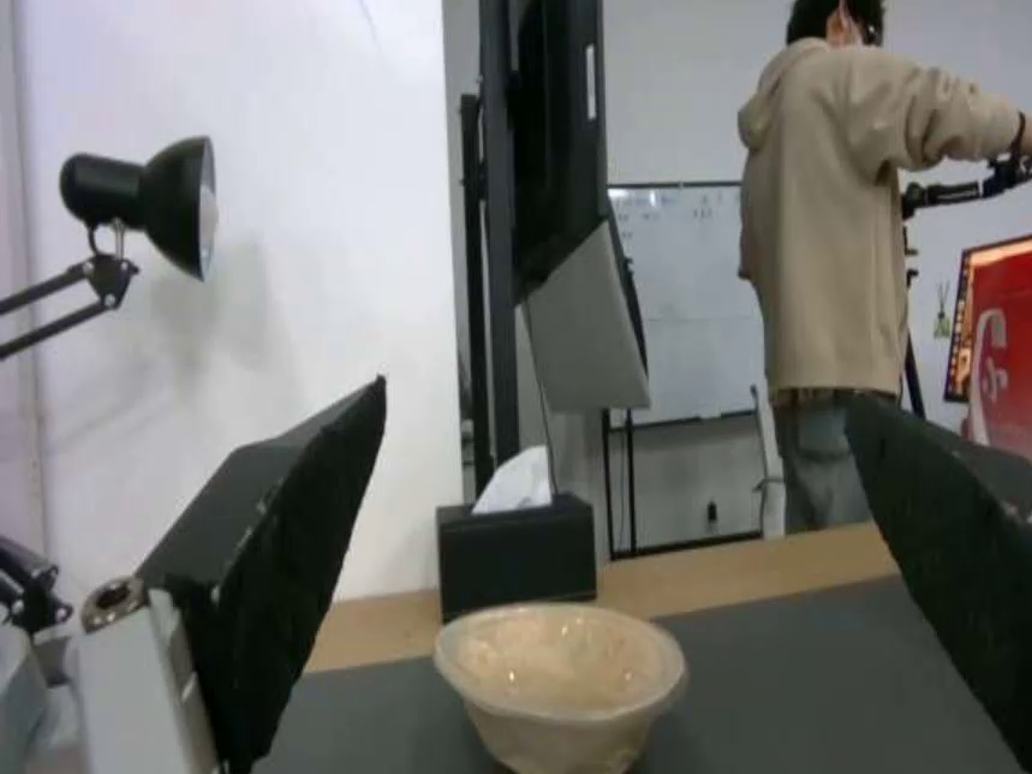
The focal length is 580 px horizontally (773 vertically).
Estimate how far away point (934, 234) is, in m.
3.269
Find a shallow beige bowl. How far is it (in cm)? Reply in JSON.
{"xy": [562, 684], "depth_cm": 48.5}
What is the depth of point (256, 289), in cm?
80.9
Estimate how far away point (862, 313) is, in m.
1.331
